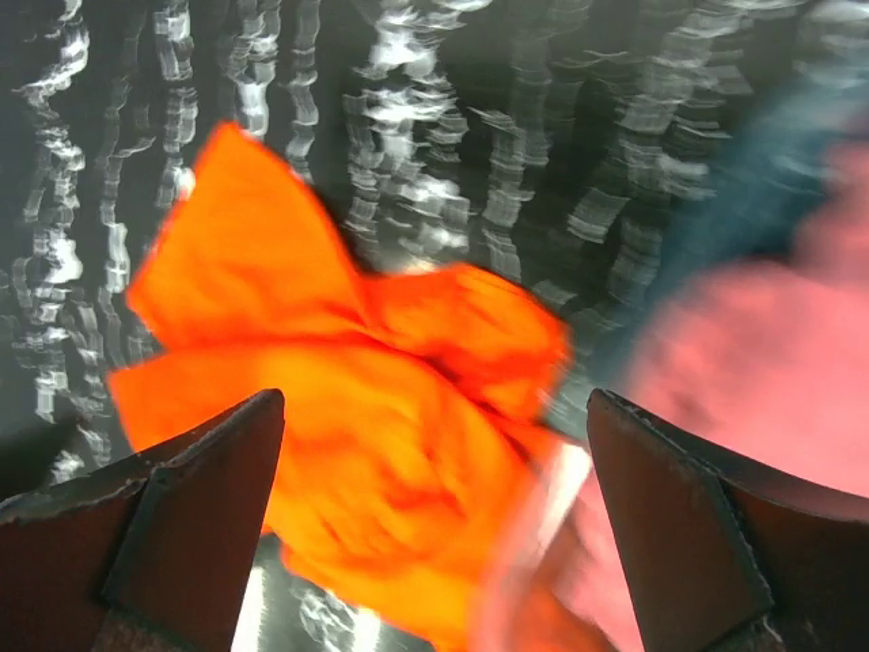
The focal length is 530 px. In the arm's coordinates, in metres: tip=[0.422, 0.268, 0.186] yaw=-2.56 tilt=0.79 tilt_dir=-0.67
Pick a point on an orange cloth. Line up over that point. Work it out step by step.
Orange cloth: at (414, 381)
Spot straight below the gripper: (525, 328)
Gap right in the image ~ -0.059 m
Gap up in the image ~ -0.029 m
Image right, in the arm's axes = (cos(yaw), sin(yaw)) = (cos(-2.56), sin(-2.56)) = (-0.836, -0.549)
Image up, in the arm's axes = (-sin(yaw), cos(yaw)) = (0.549, -0.836)
Move = gap right * image right + gap up * image up = -0.059 * (-0.836, -0.549) + (-0.029) * (0.549, -0.836) = (0.033, 0.057) m
New position = tip + move = (0.422, 0.268) + (0.033, 0.057) = (0.455, 0.325) m
Distance to move = sqrt(0.033**2 + 0.057**2) = 0.066 m
Lined up before moving (within 0.02 m)? 0.066 >= 0.02, so no
